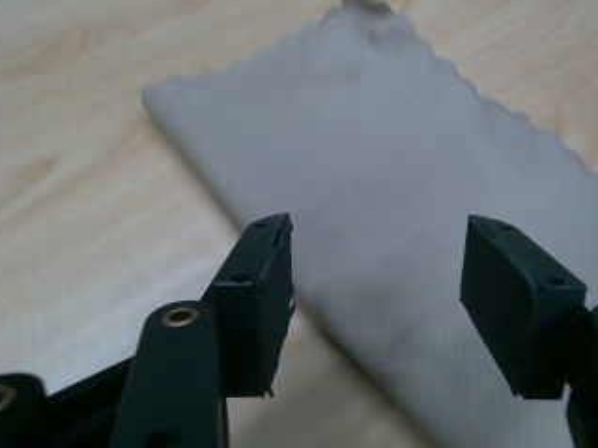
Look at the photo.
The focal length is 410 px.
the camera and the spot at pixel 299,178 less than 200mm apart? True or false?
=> true
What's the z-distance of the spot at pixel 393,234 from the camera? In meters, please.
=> Its depth is about 0.14m.
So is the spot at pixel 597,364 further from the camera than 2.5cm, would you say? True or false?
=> true
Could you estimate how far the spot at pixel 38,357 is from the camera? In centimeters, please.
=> The depth is 13cm.
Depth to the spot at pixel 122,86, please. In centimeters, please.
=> Looks like 18cm.
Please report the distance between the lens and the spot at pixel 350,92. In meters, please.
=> Maybe 0.18m.
